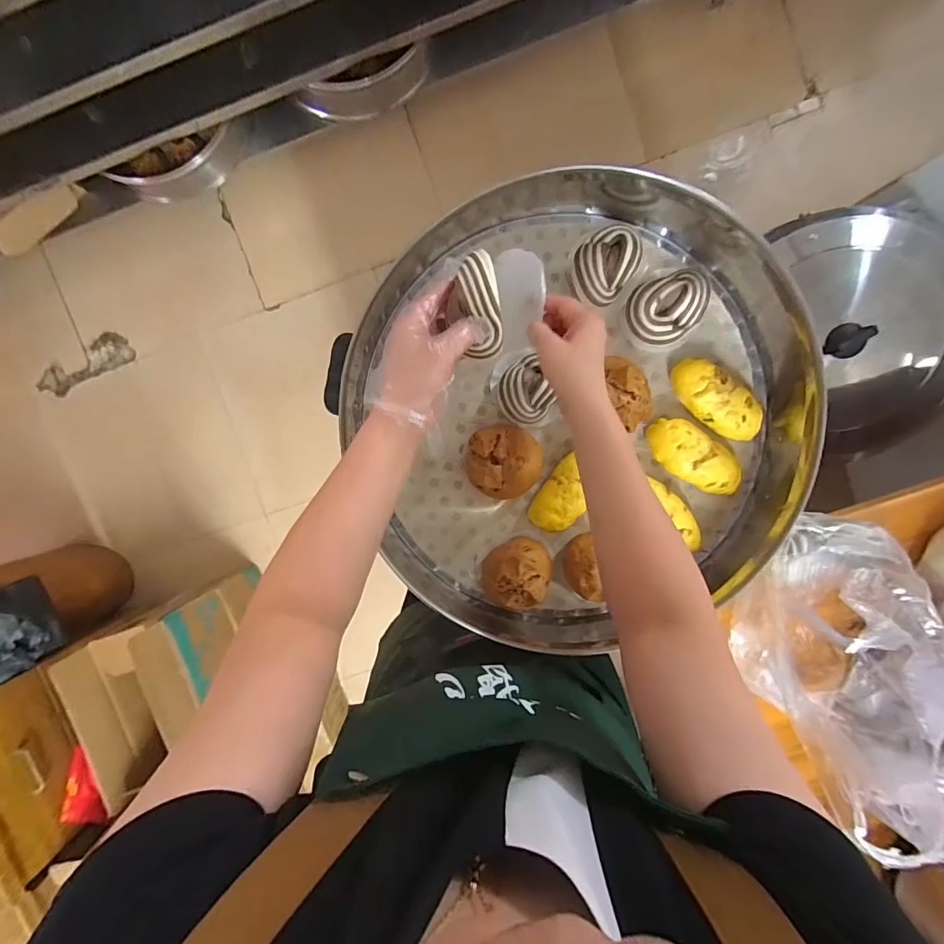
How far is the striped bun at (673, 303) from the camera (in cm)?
50.7
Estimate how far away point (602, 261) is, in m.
0.490
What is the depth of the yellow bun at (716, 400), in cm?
51.9
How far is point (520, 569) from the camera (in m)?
0.514
